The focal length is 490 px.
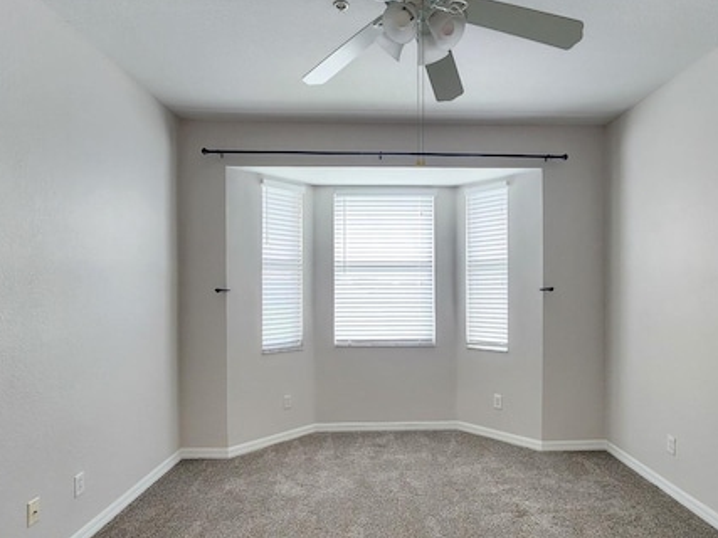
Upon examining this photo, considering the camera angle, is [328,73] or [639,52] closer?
[328,73]

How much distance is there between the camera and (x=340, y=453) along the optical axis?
12.1ft

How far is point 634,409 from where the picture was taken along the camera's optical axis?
318cm

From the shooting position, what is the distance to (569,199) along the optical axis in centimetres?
371

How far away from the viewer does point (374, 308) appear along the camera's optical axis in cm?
436

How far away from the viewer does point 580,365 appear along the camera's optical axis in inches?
143

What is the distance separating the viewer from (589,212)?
3.69m

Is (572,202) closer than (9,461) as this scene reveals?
No

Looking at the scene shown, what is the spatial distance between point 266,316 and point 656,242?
2932 millimetres

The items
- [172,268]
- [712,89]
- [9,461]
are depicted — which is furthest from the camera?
[172,268]

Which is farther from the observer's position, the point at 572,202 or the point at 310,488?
the point at 572,202

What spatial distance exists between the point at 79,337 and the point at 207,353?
1.26m

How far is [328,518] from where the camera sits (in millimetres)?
2646

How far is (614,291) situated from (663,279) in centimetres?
60

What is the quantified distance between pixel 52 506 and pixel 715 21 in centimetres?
383

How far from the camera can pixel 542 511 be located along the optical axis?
2.60m

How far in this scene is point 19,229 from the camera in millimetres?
2186

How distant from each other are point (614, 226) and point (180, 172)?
129 inches

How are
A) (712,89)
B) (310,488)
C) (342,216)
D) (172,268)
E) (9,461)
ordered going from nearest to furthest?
(9,461) → (712,89) → (310,488) → (172,268) → (342,216)

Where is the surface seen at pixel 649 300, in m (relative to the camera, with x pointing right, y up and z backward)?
(1.92, -0.21, -3.04)

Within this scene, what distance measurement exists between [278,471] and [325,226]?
6.86 feet

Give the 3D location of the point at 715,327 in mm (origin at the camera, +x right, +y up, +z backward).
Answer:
(1906, -310, -2413)

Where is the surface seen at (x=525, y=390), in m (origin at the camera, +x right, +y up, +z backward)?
(1.35, -0.99, -3.75)
